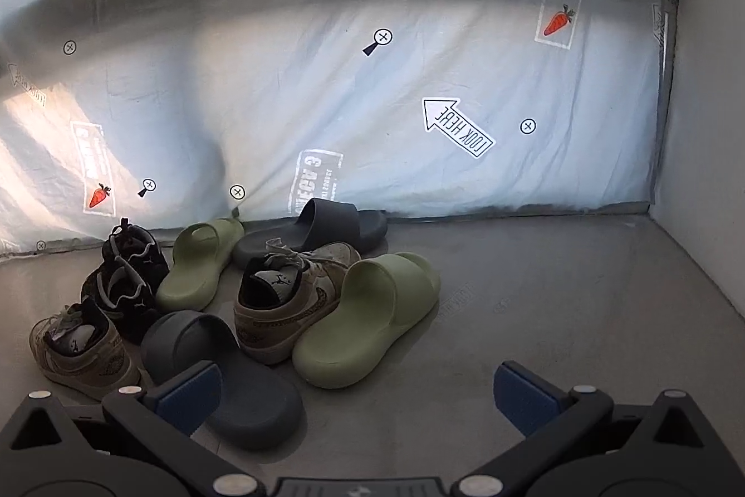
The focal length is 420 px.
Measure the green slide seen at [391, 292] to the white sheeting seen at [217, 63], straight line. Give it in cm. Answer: roughly 46.0 cm
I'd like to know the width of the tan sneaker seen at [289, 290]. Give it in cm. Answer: roughly 11.8 cm
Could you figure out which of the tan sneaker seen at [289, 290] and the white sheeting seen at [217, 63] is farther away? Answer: the white sheeting
